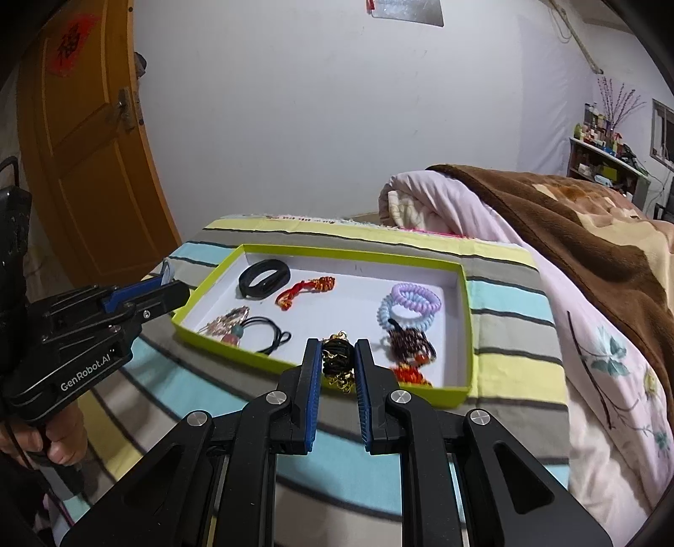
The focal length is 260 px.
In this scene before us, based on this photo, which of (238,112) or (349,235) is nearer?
(349,235)

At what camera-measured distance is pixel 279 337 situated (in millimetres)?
239

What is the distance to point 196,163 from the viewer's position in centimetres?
106.3

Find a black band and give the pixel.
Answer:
(265, 278)

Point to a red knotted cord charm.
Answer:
[305,290]

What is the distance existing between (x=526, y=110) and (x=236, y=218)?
1.812 meters

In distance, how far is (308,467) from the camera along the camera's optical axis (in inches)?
5.87

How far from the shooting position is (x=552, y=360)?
17.7 cm

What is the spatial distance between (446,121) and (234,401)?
1.483 m

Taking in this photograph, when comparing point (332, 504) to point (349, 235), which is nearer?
point (332, 504)

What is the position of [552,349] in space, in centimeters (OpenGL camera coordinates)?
(21.8, -6.7, -18.7)

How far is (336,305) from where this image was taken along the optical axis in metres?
0.271

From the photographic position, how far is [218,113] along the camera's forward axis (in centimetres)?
92.9

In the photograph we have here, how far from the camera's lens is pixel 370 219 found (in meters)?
1.399

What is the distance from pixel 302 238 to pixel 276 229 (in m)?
0.067

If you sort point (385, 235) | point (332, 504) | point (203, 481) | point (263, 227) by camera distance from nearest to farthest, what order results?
point (203, 481), point (332, 504), point (385, 235), point (263, 227)

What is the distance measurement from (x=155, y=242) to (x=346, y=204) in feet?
3.190

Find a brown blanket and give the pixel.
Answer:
[568, 219]

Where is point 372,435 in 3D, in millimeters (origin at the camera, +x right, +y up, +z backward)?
(10, -42, -62)

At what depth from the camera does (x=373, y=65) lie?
887 millimetres
